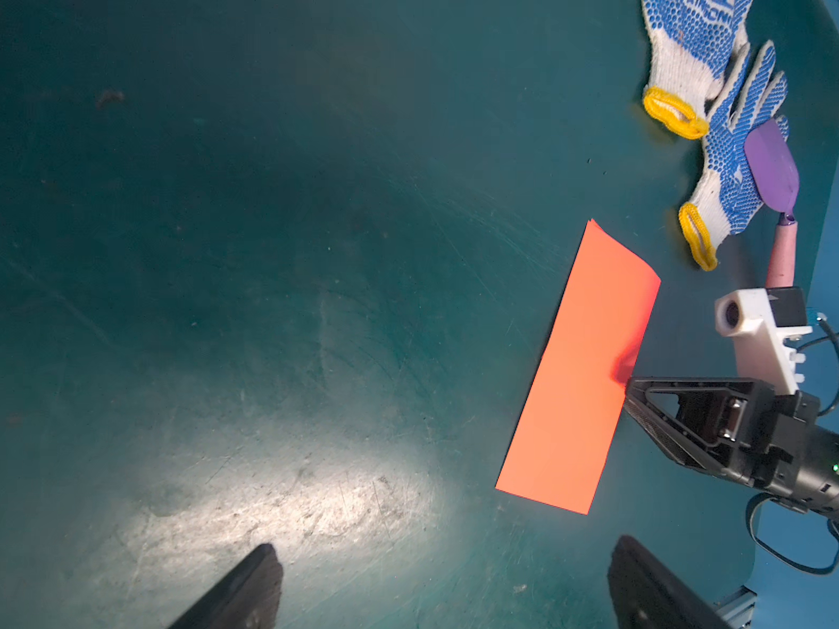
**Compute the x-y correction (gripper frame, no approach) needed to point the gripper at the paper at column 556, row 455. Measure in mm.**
right by 93 mm; down by 119 mm

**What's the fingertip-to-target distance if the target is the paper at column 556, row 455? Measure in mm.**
215 mm

